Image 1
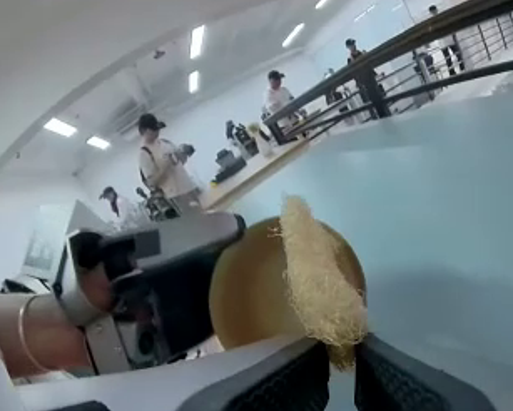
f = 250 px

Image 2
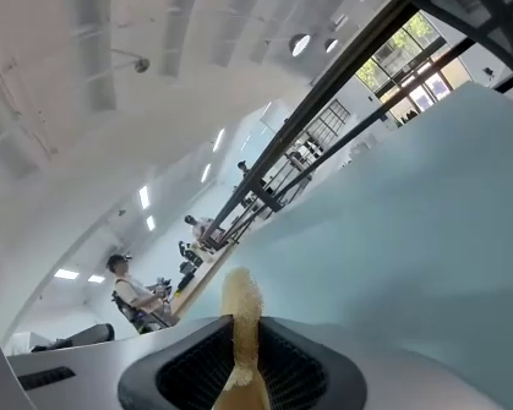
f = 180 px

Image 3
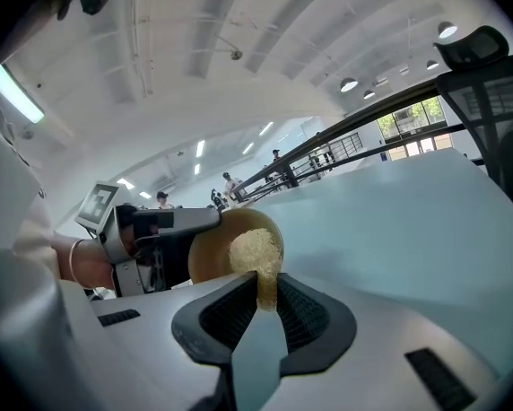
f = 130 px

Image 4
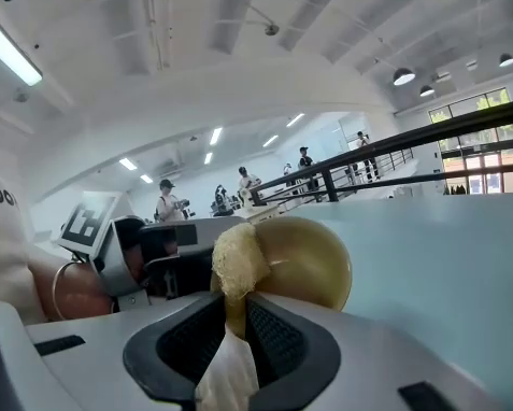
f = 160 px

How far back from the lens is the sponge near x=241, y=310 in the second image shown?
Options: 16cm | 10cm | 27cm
10cm
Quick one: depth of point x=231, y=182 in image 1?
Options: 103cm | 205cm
205cm
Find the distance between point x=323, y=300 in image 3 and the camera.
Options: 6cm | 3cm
6cm
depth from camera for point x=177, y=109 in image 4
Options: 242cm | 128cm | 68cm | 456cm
242cm
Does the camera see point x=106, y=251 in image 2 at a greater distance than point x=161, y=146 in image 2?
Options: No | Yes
Yes
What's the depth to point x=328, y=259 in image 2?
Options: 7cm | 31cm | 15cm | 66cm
31cm
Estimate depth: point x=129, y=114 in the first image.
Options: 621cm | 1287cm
621cm
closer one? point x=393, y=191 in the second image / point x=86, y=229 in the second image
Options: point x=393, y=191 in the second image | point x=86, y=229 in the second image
point x=393, y=191 in the second image
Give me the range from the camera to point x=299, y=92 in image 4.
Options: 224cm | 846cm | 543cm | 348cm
348cm
